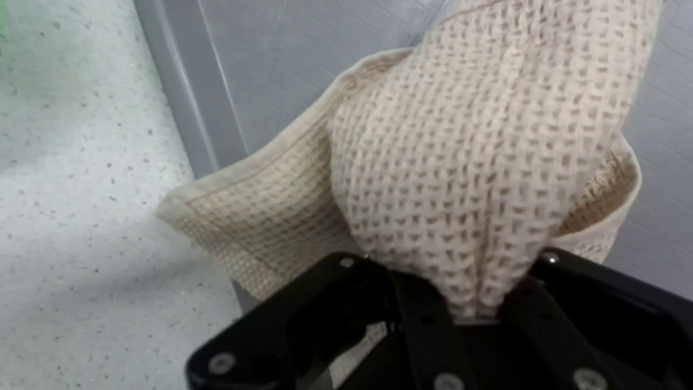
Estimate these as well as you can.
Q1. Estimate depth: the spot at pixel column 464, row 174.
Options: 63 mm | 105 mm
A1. 105 mm

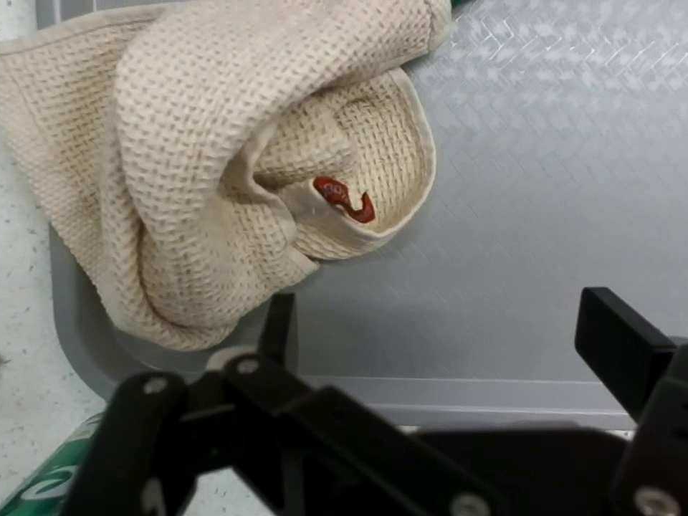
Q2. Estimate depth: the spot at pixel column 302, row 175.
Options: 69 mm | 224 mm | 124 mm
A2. 224 mm

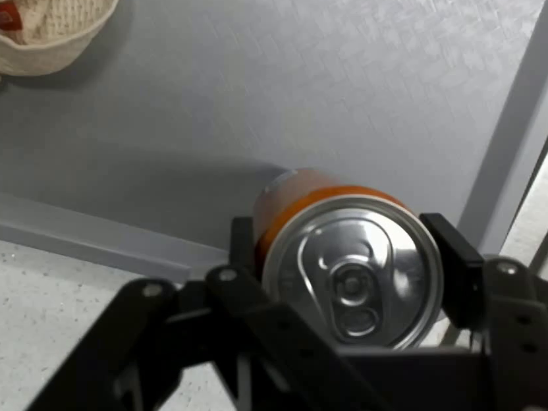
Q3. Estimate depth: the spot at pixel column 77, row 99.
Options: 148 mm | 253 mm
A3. 253 mm

